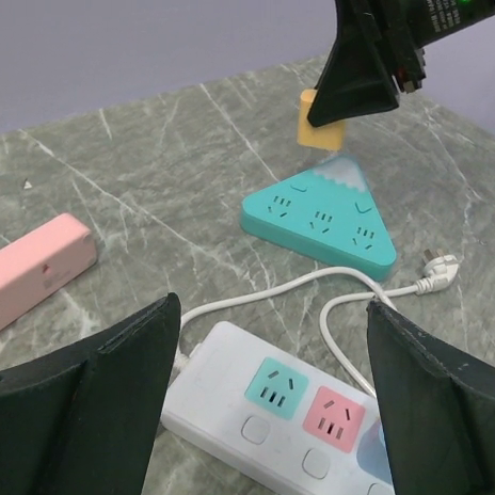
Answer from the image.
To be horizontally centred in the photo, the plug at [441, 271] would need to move left.
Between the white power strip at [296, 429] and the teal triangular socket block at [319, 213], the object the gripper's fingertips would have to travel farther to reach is the teal triangular socket block.
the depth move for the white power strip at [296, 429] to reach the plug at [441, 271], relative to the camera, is farther
